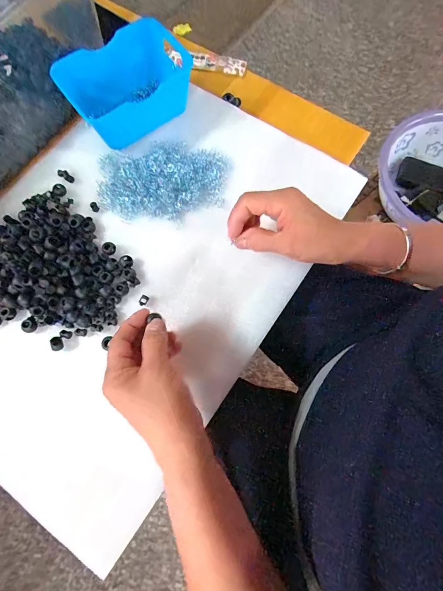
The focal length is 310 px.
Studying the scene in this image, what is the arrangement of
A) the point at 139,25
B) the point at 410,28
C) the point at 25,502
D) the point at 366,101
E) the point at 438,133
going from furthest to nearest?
the point at 410,28
the point at 366,101
the point at 438,133
the point at 139,25
the point at 25,502

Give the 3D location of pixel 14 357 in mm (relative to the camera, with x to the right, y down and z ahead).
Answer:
(-229, 69, 338)

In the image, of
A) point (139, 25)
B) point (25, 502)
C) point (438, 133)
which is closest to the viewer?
point (25, 502)

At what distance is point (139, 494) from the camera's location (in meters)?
0.302

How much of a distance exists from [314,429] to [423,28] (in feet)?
4.970

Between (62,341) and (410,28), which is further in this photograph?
(410,28)

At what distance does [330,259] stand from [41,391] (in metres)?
0.334

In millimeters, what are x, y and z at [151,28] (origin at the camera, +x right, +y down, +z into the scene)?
(-85, -323, 370)

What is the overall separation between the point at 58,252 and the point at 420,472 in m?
0.421

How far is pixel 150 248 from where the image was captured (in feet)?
1.214

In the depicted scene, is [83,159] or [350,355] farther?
[83,159]

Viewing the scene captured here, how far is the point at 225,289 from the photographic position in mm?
360

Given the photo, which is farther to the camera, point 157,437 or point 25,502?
point 25,502

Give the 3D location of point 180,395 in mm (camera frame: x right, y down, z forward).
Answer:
(-34, 82, 249)

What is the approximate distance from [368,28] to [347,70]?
0.207m

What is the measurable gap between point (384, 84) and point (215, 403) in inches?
47.41

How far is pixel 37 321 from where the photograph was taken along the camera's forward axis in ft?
1.120

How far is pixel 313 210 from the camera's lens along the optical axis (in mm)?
300

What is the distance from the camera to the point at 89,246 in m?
0.362

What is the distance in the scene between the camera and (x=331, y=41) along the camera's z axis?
1.002 meters

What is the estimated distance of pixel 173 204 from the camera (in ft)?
1.231

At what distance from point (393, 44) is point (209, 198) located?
1.190 metres

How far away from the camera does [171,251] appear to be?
0.370m
